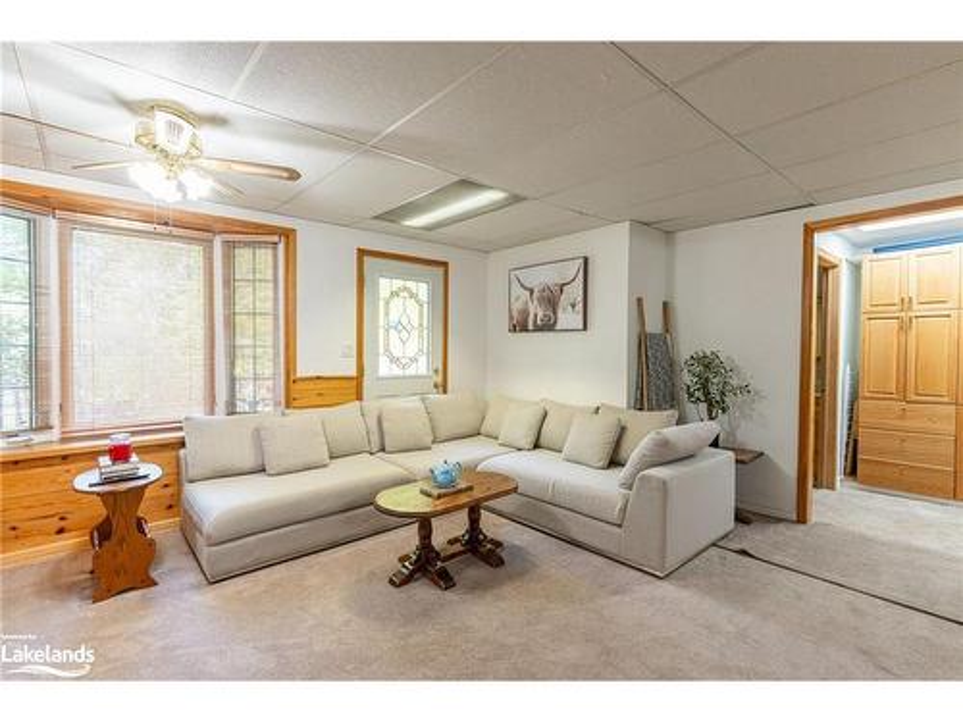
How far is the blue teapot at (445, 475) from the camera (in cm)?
265.4
